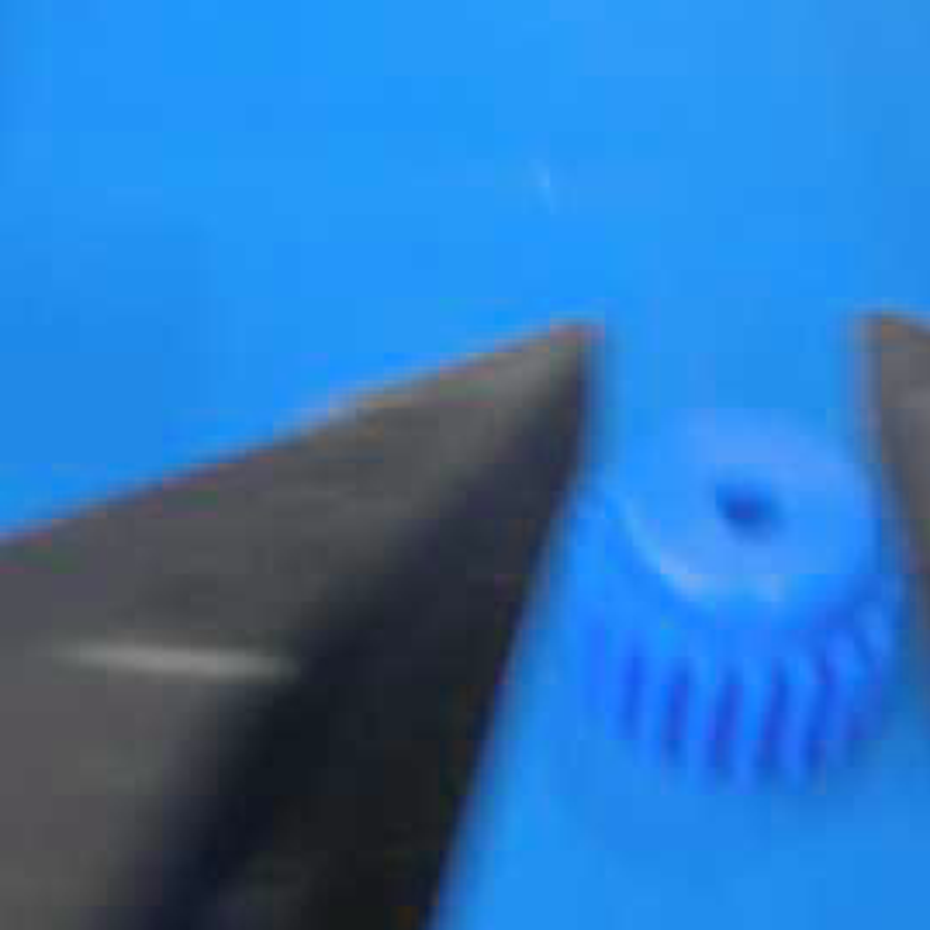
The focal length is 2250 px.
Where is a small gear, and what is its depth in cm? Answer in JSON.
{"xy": [745, 579], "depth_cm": 40.4}
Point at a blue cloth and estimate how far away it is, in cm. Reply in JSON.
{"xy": [122, 112], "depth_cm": 56.5}
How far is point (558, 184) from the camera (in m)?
0.56
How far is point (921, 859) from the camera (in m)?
0.41
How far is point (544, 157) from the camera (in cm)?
56.9
